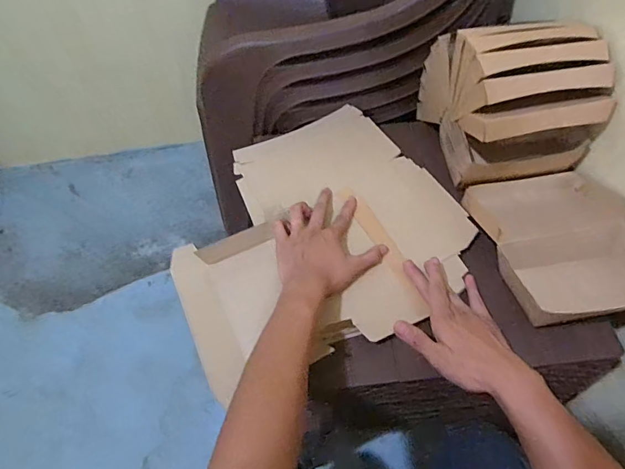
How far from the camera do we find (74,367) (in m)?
1.14

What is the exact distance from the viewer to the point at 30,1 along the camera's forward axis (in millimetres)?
1377

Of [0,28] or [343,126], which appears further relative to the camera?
[0,28]

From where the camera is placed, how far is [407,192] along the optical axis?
65.8cm

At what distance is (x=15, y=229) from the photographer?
144.7cm

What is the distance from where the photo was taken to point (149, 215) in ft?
4.67

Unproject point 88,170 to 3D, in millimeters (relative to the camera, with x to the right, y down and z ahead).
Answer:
(-796, -229, 1524)

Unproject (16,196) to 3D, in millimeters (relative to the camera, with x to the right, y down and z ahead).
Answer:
(-1046, -136, 1512)

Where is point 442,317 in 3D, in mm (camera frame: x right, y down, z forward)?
(153, 98, 506)

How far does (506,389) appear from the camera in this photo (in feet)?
1.43

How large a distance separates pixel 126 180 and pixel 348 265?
1193 millimetres

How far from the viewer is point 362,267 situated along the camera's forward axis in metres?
0.58

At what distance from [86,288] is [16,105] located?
76.5 centimetres

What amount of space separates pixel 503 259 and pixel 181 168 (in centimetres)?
123.9

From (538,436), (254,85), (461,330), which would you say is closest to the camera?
(538,436)

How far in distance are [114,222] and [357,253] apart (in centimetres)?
108.2

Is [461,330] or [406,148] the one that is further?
[406,148]

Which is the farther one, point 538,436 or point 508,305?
point 508,305

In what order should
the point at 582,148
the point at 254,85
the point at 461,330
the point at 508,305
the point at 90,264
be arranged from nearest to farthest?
the point at 461,330, the point at 508,305, the point at 582,148, the point at 254,85, the point at 90,264

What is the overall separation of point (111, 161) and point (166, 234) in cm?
38.1

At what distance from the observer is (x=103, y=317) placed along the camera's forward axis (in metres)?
1.25

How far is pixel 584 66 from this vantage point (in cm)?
55.8

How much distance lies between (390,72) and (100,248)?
1079mm
